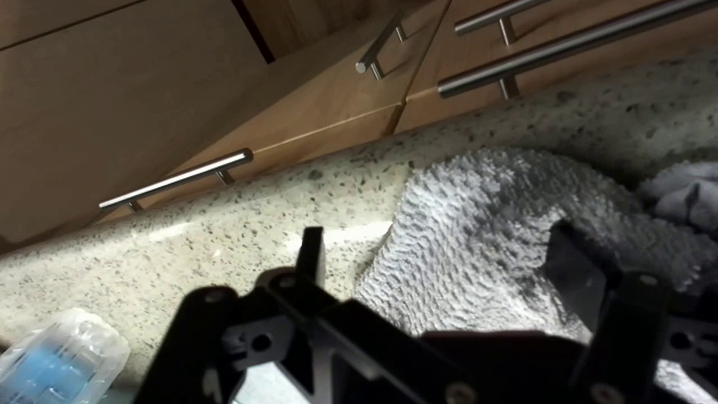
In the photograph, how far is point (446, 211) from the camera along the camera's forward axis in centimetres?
17.6

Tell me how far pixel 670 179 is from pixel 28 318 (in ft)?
1.86

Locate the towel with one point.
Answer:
(460, 252)

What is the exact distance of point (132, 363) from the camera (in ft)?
1.42

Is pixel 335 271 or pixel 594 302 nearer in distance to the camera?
pixel 594 302

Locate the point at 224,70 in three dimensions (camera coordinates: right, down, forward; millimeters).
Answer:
(-307, -296, 918)

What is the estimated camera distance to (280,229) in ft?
0.80

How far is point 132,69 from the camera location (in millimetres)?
719

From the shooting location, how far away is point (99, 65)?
0.67m

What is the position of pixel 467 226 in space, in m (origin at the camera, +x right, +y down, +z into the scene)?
(0.044, 0.010, 0.169)

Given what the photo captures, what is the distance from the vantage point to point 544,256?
158mm

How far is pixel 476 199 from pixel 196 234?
189mm

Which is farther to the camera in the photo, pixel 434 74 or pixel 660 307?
pixel 434 74

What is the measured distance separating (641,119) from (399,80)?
0.937 feet

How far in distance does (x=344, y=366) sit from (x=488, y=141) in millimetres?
116

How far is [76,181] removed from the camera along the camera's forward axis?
60.1cm

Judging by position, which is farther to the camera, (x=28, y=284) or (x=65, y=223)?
(x=65, y=223)

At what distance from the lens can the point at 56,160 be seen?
58.3 centimetres
